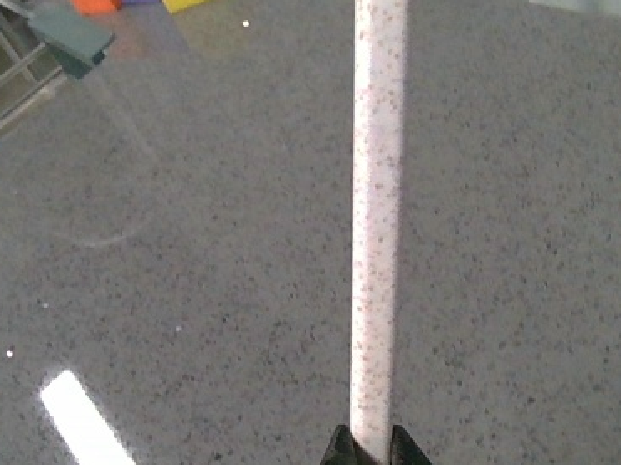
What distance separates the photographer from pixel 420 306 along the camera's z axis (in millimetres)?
328

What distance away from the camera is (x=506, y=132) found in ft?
1.28

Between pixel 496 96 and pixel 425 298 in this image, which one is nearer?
pixel 425 298

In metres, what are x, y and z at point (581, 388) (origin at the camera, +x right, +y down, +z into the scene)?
(0.111, 0.064, 0.269)

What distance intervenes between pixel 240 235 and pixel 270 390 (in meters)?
0.12

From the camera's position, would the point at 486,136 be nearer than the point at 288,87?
Yes

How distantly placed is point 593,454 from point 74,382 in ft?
0.91

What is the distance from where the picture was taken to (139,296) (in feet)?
1.34

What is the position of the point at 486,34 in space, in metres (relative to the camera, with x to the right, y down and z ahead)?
(0.117, -0.132, 0.461)

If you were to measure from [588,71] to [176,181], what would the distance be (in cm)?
27.5

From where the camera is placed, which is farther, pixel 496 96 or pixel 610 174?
pixel 496 96

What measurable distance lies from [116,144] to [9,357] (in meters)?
0.20

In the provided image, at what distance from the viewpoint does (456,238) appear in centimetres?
34.9

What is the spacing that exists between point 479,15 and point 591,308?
261 millimetres

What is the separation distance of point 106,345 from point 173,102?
9.46 inches

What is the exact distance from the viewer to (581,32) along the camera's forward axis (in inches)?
16.74

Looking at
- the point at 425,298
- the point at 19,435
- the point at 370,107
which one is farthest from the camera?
the point at 19,435

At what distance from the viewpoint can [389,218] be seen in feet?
0.26

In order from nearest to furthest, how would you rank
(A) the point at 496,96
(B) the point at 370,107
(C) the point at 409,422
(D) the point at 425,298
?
(B) the point at 370,107 < (C) the point at 409,422 < (D) the point at 425,298 < (A) the point at 496,96

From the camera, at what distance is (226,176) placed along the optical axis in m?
0.46

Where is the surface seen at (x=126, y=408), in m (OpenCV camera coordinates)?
(-0.099, 0.095, 0.350)

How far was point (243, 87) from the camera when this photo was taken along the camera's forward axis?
0.53 metres

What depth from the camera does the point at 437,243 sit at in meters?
0.35
